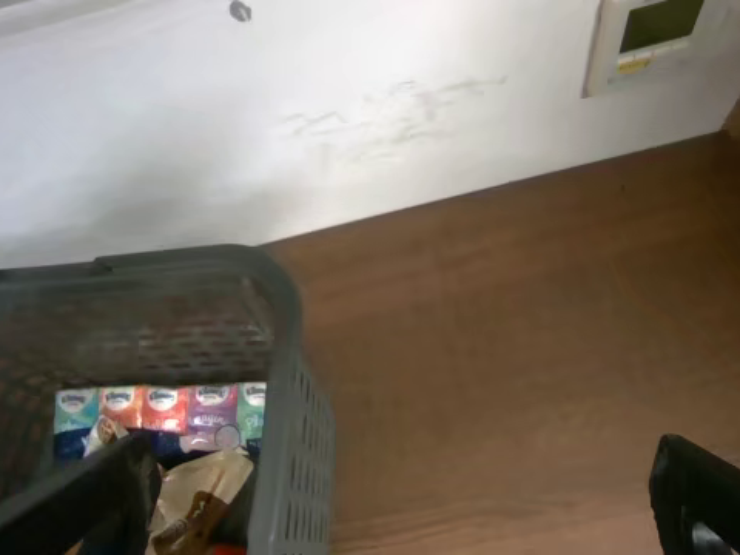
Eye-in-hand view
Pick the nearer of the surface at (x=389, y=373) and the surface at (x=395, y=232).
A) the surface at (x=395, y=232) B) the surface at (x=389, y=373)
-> B
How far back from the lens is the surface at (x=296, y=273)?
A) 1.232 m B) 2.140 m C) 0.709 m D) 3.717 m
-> C
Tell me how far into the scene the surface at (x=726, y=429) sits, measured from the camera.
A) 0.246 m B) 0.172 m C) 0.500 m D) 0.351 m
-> C
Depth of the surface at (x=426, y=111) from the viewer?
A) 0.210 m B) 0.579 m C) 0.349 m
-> B
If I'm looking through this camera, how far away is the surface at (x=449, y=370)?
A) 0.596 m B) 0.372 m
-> A
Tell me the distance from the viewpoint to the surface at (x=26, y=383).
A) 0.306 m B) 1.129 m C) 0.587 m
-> C
